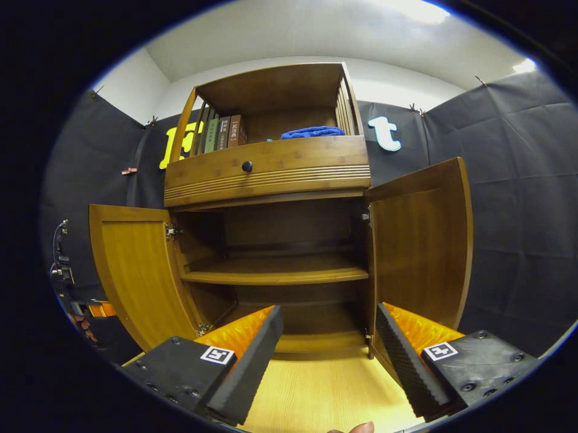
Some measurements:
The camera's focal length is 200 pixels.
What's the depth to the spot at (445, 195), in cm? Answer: 16.4 cm
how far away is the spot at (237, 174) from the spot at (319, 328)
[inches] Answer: 25.2 in
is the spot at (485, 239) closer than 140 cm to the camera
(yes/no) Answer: Yes
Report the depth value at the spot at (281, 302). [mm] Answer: 828 mm
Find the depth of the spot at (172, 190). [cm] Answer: 46.2 cm
